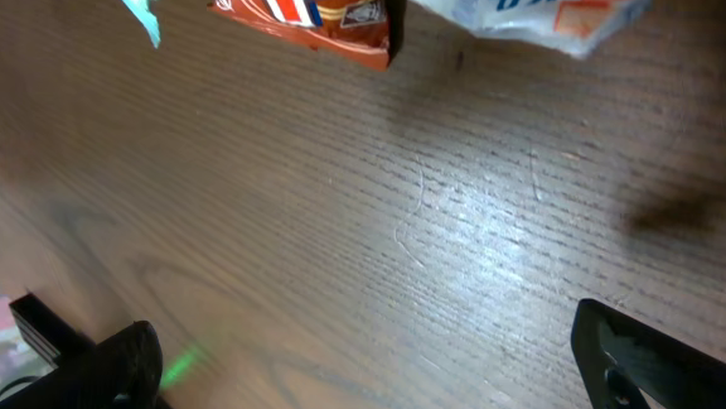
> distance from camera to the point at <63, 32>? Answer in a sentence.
The depth is 8.0 inches.
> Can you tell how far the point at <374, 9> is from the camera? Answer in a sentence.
The point at <374, 9> sits about 4.1 inches away.
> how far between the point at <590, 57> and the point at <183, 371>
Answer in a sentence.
It comes to 12.5 inches.
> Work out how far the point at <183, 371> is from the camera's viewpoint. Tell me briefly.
Somewhere near 11.8 inches.
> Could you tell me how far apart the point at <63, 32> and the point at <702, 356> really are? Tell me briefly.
10.7 inches or so.
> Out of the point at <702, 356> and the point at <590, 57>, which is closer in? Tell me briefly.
The point at <702, 356>, I think.
